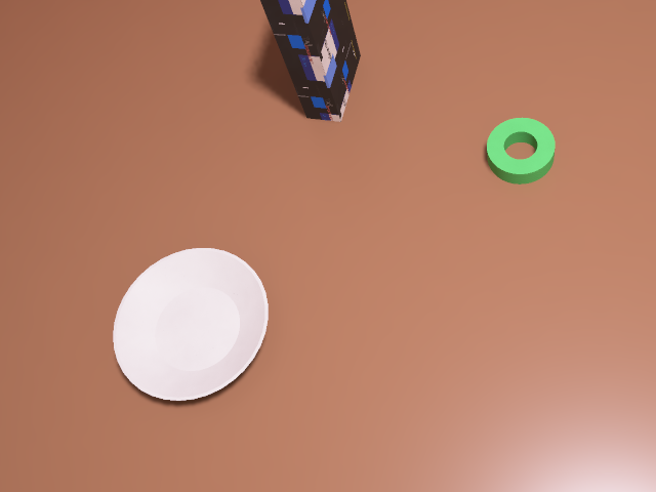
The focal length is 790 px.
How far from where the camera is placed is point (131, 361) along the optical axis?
0.75 metres

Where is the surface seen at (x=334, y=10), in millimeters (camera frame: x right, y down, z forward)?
(7, -229, 773)

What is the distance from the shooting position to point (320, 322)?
748 millimetres

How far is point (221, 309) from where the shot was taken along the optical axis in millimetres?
771

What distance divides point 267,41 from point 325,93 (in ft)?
0.51

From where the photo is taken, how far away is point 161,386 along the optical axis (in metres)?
0.73

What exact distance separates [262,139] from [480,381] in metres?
0.35

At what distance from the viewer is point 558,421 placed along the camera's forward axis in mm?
663

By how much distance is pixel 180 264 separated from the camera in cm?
78.6

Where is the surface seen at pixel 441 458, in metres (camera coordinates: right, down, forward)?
(0.096, 0.180, 0.670)

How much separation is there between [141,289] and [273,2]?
30.1 cm

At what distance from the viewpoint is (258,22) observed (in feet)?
3.06

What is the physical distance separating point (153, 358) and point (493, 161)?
1.236 feet

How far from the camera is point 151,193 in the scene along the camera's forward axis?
854 mm

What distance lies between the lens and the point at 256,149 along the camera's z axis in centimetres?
85.2

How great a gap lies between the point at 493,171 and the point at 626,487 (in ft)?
1.03

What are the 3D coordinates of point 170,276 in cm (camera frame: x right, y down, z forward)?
(-15.5, 3.0, 78.7)

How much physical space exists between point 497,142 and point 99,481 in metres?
0.49

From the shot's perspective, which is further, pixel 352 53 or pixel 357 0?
pixel 357 0
